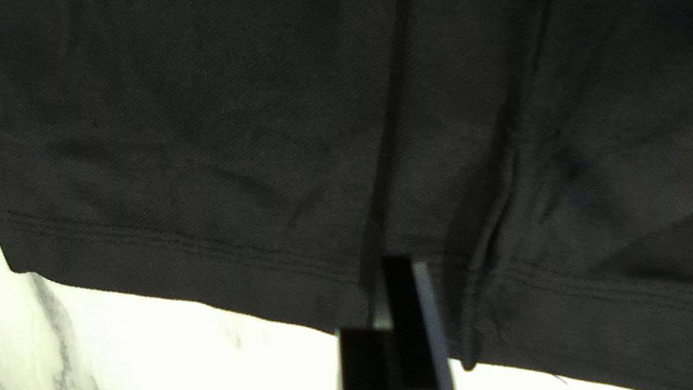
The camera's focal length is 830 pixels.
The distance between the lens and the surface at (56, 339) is 28.0cm.
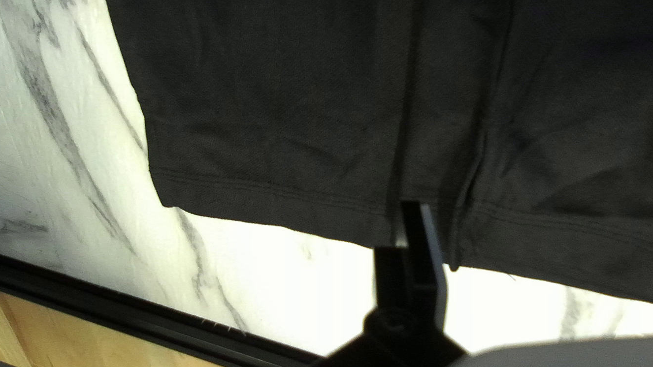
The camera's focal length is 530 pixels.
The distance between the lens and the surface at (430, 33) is 17.9cm.
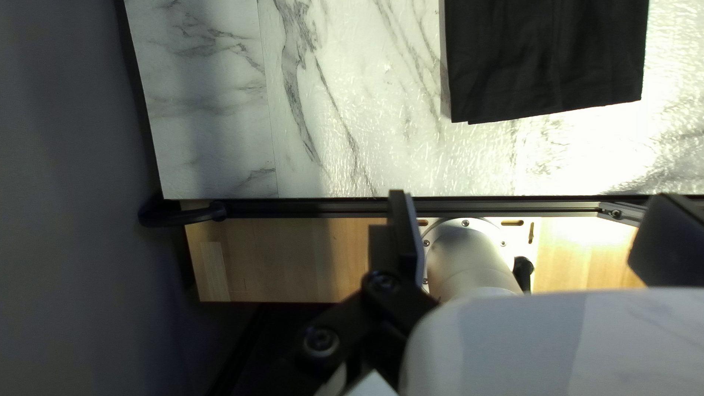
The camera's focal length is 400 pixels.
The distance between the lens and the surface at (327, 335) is 9.2cm.
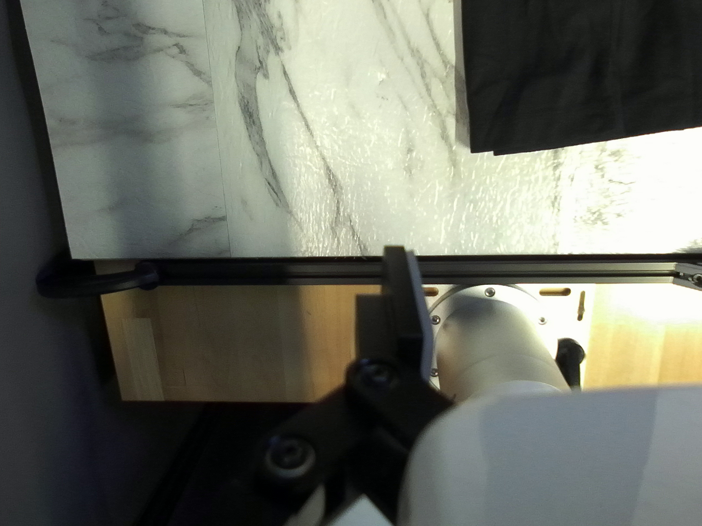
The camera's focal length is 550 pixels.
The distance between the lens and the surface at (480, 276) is 51.1cm.
